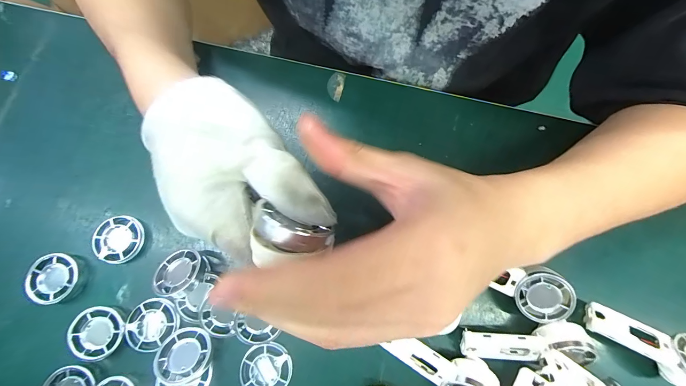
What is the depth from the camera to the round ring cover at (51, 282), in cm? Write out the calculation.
Opposite edges: (25, 279), (78, 279)
Physical size parallel to the image plane ≈ 4.4 cm
Size in pixels = 78 - 25 = 53 px
Focal length ≈ 300 px
Distance = focal length × physical size / size in pixels = 300 × 4.4 / 53 = 24.9 cm
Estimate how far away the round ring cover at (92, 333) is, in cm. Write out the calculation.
Opposite edges: (66, 333), (123, 333)
Physical size parallel to the image plane ≈ 4.4 cm
Size in pixels = 123 - 66 = 57 px
Distance = focal length × physical size / size in pixels = 300 × 4.4 / 57 = 23.2 cm
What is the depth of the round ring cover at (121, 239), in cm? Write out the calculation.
Opposite edges: (91, 239), (144, 239)
Physical size parallel to the image plane ≈ 4.5 cm
Size in pixels = 144 - 91 = 53 px
Distance = focal length × physical size / size in pixels = 300 × 4.5 / 53 = 25.5 cm
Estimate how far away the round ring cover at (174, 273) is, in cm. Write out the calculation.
Opposite edges: (155, 292), (199, 253)
Physical size parallel to the image plane ≈ 4.5 cm
Size in pixels = √((199 - 155)² + (292 - 253)²) = 59 px
Distance = focal length × physical size / size in pixels = 300 × 4.5 / 59 = 22.9 cm
